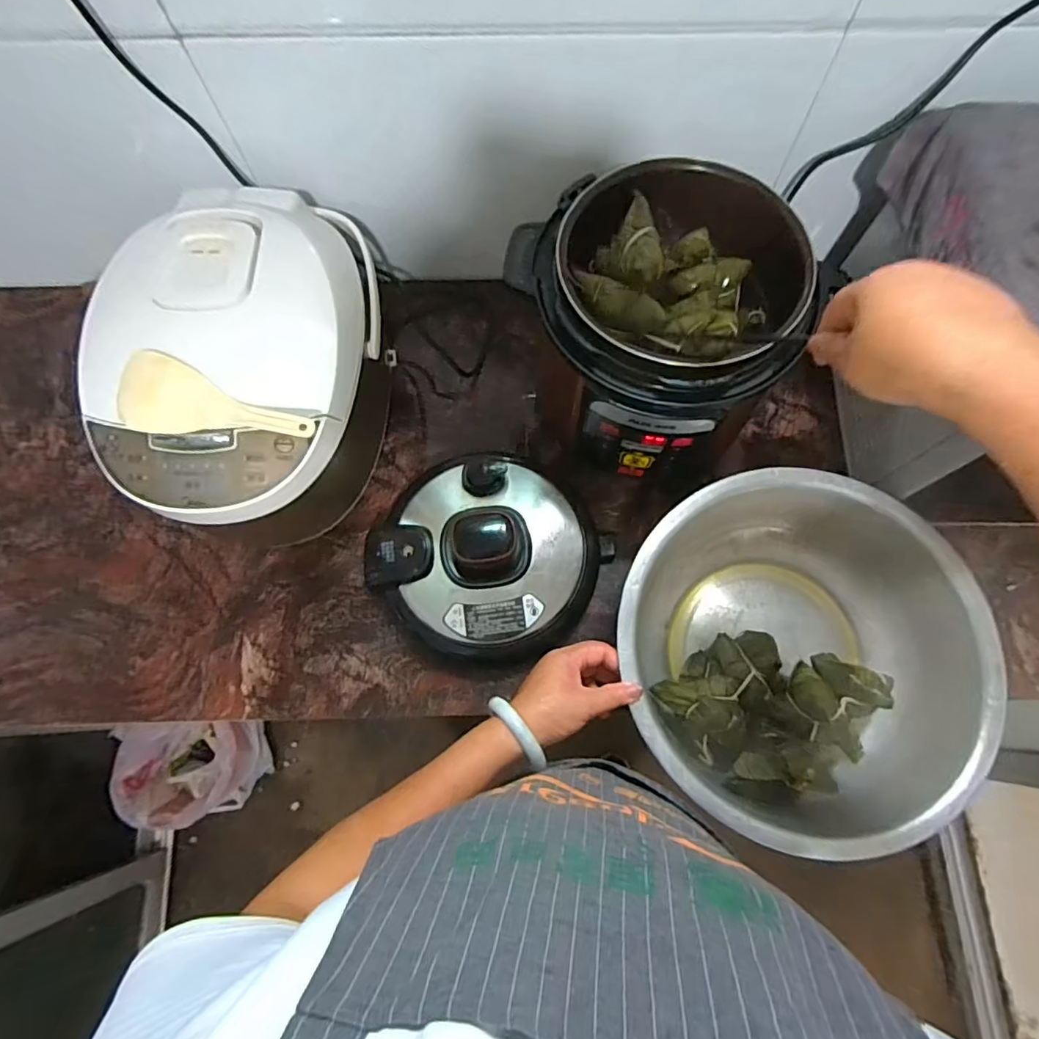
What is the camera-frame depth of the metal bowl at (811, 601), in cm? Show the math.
Opposite edges: (811, 470), (813, 861)
Physical size across the view ≈ 41.2 cm
Size in pixels = √((813 - 811)² + (861 - 470)²) = 391 px
Focal length ≈ 550 px
Depth = focal length · physical size / size in pixels = 550 · 41.2 / 391 = 58.0 cm
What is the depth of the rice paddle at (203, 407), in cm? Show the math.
Opposite edges: (117, 413), (314, 419)
Physical size across the view ≈ 17.6 cm
Size in pixels = √((314 - 117)² + (419 - 413)²) = 197 px
Depth = focal length · physical size / size in pixels = 550 · 17.6 / 197 = 49.1 cm
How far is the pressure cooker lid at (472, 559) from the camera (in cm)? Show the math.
Opposite edges: (411, 487), (563, 639)
Physical size across the view ≈ 24.8 cm
Size in pixels = √((563 - 411)² + (639 - 487)²) = 215 px
Depth = focal length · physical size / size in pixels = 550 · 24.8 / 215 = 63.4 cm
